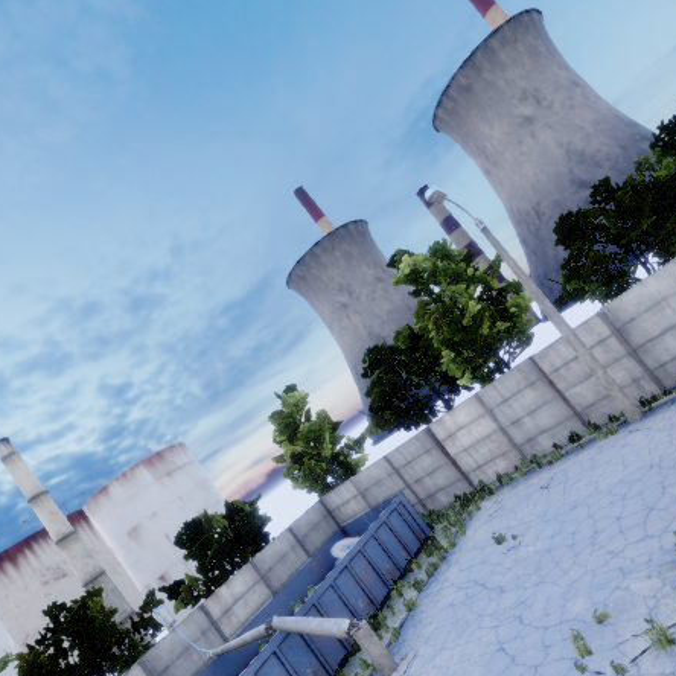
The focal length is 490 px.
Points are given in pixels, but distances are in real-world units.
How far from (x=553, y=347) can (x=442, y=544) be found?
8694mm

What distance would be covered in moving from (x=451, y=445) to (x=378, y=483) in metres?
4.75

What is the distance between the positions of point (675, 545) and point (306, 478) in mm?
21112

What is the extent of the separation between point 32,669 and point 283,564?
1033cm

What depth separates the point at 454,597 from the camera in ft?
43.8

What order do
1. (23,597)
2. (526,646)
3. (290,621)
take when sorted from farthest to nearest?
(23,597) > (290,621) > (526,646)

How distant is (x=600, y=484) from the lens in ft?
44.6

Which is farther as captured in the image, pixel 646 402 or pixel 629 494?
pixel 646 402

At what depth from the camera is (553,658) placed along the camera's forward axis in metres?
8.36

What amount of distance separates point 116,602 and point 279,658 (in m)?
39.3

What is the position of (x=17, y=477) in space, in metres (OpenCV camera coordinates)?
(-30.24, 13.40, 46.17)

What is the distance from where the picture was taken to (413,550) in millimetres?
18665

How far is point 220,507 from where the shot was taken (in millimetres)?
55882

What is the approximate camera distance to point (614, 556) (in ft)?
32.7

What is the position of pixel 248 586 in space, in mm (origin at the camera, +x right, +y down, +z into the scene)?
(-3993, 11273, 21064)

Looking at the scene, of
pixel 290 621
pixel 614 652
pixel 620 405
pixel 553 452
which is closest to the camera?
pixel 614 652

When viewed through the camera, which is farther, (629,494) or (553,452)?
(553,452)

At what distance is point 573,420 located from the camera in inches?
729

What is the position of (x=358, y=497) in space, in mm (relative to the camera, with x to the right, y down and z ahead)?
(1124, 8561, 25188)

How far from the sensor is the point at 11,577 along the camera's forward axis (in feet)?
231

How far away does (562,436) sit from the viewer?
18849mm

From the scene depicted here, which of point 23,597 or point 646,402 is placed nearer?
point 646,402

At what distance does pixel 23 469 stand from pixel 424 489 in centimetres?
4191
